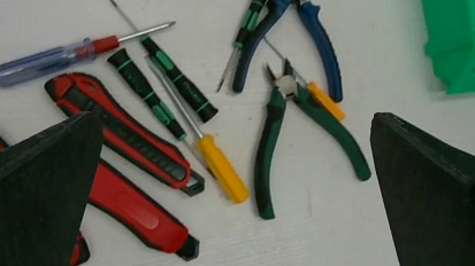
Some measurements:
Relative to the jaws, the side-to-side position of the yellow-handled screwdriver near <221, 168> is 2.2 cm to the left.
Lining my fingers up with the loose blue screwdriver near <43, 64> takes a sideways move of 16.6 cm to the left.
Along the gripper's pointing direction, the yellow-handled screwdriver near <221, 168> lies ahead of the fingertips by 10.4 cm.
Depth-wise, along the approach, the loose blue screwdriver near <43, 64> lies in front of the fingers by 15.6 cm.
